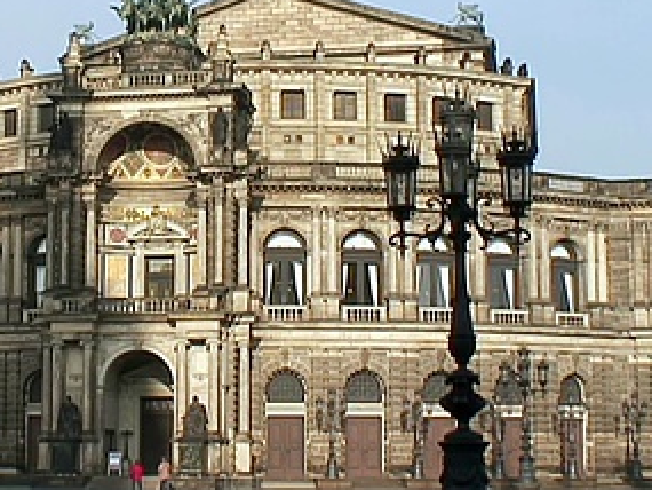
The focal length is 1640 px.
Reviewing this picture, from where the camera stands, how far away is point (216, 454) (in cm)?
6821

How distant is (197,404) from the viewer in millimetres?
68206

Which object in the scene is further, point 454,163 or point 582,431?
point 582,431

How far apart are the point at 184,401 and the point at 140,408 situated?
423cm

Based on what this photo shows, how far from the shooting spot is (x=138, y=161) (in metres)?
72.7

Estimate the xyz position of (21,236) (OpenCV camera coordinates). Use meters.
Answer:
(-14.27, -0.36, 76.25)

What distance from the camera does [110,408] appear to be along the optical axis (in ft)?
234

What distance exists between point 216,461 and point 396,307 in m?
11.3

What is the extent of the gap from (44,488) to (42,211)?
15.0 meters

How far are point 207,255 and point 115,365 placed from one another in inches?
247

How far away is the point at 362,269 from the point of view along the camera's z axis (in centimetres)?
7456

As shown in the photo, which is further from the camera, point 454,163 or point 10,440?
point 10,440

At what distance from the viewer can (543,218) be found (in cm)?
7750

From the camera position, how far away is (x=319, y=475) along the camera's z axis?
7170cm

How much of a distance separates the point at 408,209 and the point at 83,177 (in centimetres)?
5044

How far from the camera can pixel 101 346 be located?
230 ft

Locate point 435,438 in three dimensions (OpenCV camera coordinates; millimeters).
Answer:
(4814, 8529, 73492)

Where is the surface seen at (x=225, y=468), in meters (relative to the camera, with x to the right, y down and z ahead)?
(-4.19, 9.28, 68.45)

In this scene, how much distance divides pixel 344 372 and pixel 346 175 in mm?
8830

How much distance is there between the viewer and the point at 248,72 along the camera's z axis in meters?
79.6
